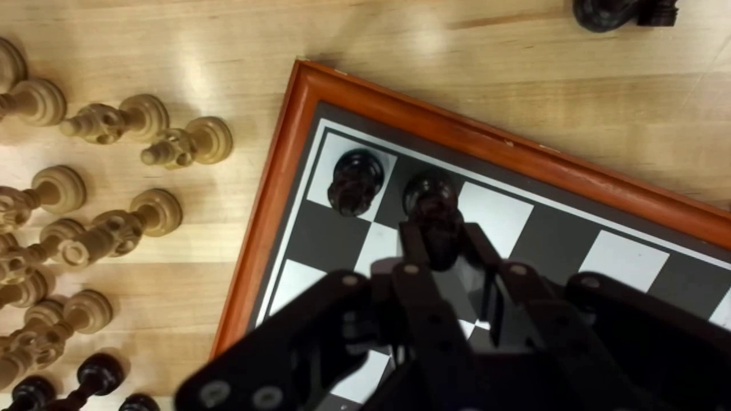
Say the depth of the surface at 62,289.
1: 289mm
2: 173mm
Answer: 1: 289mm
Which one's further back, the surface at 262,309 or the black rook at 356,182?
1: the surface at 262,309
2: the black rook at 356,182
Answer: 1: the surface at 262,309
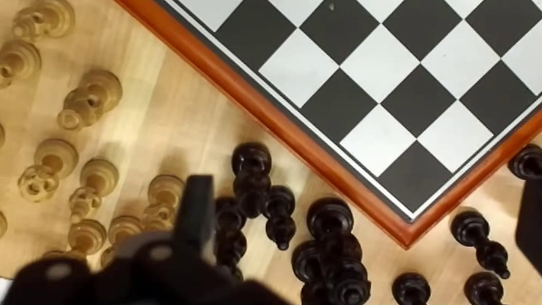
Say the depth of the chessboard at 426,18.
1: 195mm
2: 374mm
Answer: 2: 374mm
